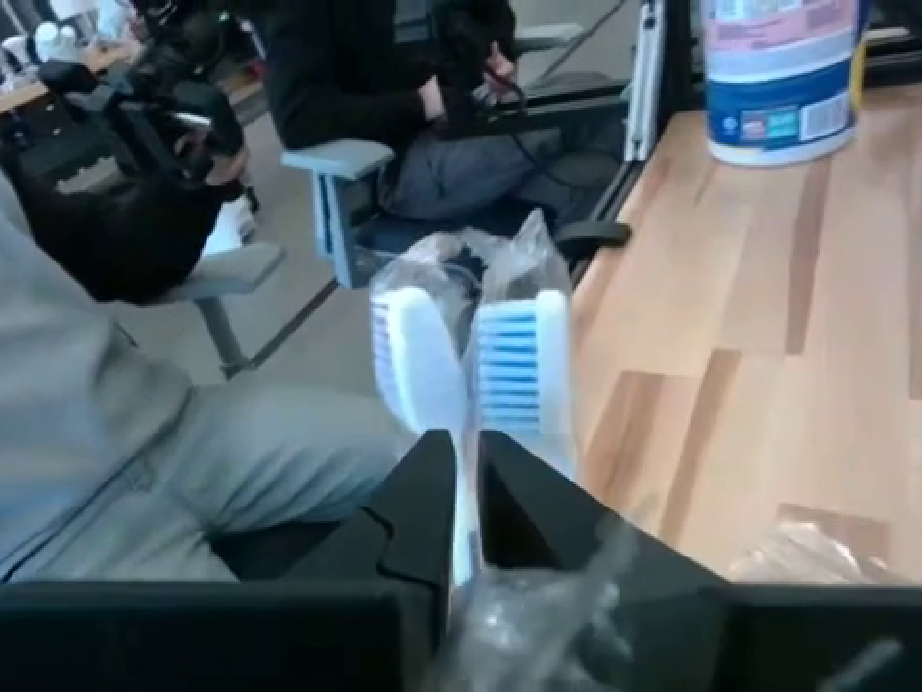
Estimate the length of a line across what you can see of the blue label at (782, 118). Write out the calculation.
Actual span: about 5.0 cm
Opposite edges: (777, 80), (787, 147)
Apparent span = sqrt((787 - 777)^2 + (147 - 80)^2) = 68 px
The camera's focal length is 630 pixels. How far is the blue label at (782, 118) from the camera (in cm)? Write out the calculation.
Depth = focal length * actual span / apparent span = 630 * 5.0 / 68 = 46.3 cm
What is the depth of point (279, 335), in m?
2.24
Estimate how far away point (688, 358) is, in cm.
35.1
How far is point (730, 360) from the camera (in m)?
0.34
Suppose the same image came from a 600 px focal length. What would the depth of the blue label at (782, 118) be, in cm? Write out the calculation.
Depth = focal length * actual span / apparent span = 600 * 5.0 / 68 = 44.1 cm
